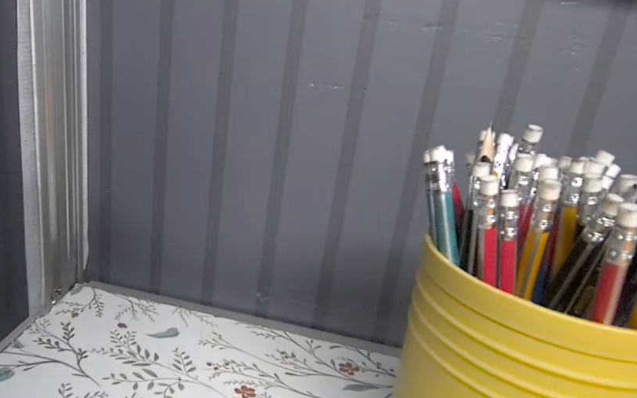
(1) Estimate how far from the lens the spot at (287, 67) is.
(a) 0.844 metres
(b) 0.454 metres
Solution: (b)
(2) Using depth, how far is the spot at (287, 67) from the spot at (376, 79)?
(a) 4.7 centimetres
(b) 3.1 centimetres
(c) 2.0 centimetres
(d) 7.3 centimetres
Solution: (d)
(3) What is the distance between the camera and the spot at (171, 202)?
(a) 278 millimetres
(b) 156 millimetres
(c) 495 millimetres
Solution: (c)
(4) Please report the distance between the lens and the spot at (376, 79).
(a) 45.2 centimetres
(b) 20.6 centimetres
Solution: (a)
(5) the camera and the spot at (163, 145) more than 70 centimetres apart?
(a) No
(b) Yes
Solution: (a)
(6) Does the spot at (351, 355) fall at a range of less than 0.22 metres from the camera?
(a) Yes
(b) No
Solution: (b)
